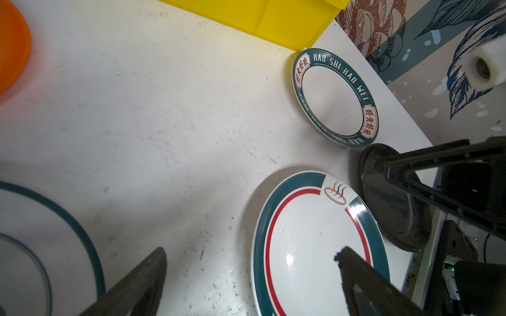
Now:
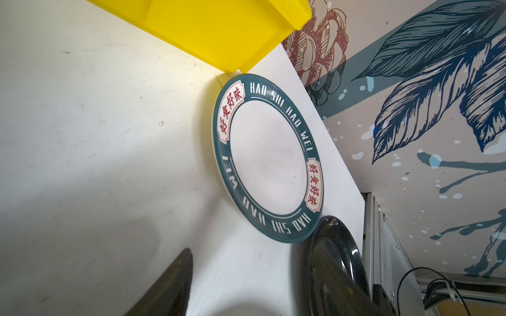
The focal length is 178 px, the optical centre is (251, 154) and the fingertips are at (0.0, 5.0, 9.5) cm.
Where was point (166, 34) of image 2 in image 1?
[264, 34]
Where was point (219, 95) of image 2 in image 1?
[294, 62]
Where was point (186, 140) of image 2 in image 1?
[279, 88]
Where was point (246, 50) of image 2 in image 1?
[310, 32]
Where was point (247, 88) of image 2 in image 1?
[311, 57]
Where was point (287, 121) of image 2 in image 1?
[344, 79]
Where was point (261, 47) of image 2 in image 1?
[319, 28]
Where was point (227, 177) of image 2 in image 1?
[303, 104]
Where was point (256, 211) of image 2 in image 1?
[320, 125]
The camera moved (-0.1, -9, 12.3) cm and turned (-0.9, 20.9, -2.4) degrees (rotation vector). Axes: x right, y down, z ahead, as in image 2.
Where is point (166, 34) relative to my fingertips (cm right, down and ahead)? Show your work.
In image 1: (264, 34)
Lens distortion: small
Without the rotation = (264, 34) rotated by (0.9, -20.9, 2.4) degrees = (203, 25)
Parallax in x = 203 - 166 = 37 px
Pixels from centre = 203 - 251 = -48 px
Depth = (focal length × move right - pixels from centre × move ahead) / parallax = (178 × (-0.1) - (-48) × 12.3) / 37 = (-17.8 - (-590.4)) / 37 = 572.6 / 37 = 15.5 cm
Right of the camera ≈ -7.5 cm
Down from the camera ≈ -9.8 cm
From the fingertips = (right, down, depth) - fingertips = (-7.5, -9.8, 15.5) - (0.0, 5.0, 9.5) = (-7.5, -14.8, 6.0) cm
Between the fingers? no
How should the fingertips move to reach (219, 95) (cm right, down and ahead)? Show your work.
In image 1: (294, 62)
Lens distortion: small, but non-square pixels can throw off triangulation
Depth ≈ 16.2 cm
Right of the camera ≈ -2.9 cm
Down from the camera ≈ -5.0 cm
From the fingertips = (right, down, depth) - fingertips = (-2.9, -5.0, 16.2) - (0.0, 5.0, 9.5) = (-2.9, -10.0, 6.7) cm
Between the fingers? no
